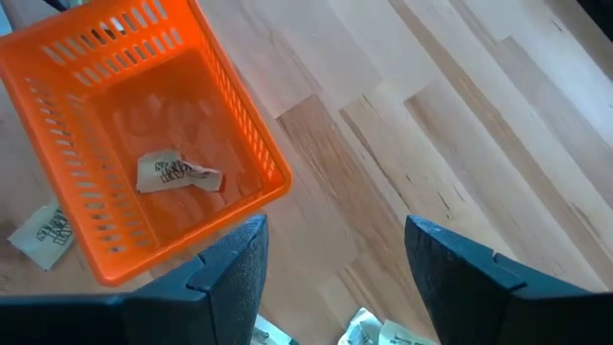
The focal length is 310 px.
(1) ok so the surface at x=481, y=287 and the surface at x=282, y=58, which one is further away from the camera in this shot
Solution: the surface at x=282, y=58
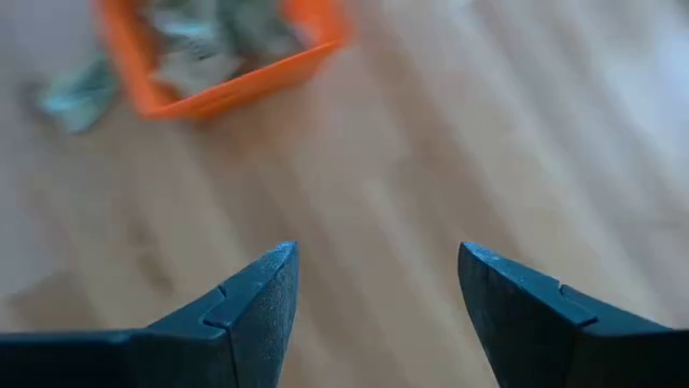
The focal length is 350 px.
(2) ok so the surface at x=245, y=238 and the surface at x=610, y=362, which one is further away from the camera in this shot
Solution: the surface at x=245, y=238
